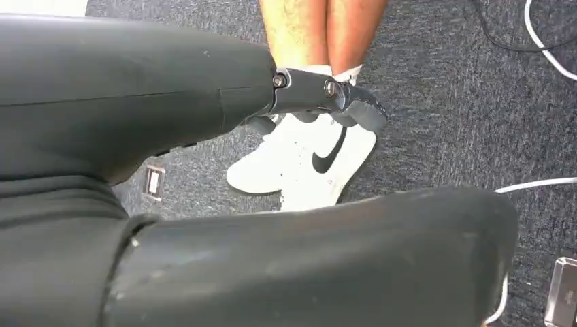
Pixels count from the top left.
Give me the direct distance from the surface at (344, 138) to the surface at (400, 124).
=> 159 mm or so.
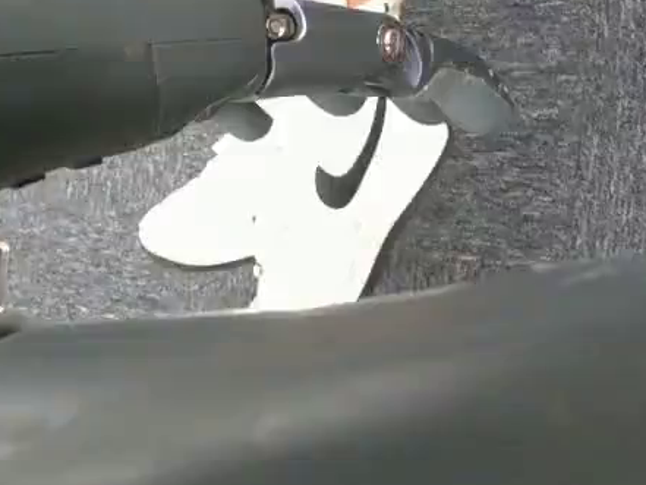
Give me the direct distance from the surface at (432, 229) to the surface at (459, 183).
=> 45 mm or so.
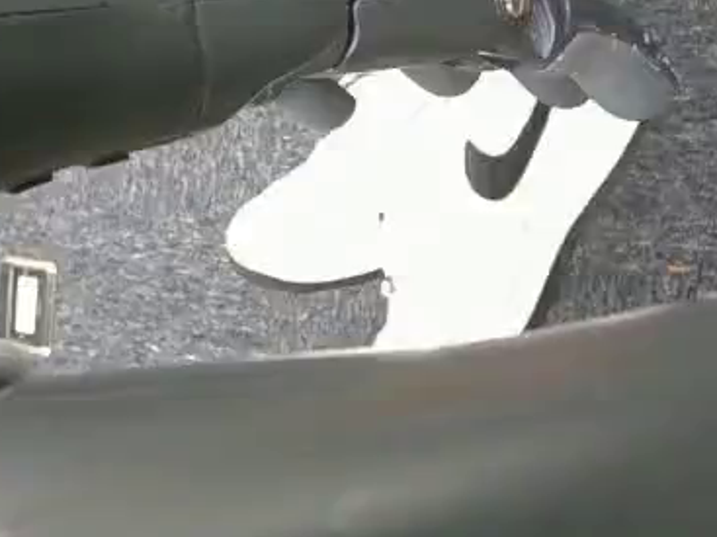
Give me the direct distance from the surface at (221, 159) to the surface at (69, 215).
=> 218 mm or so.
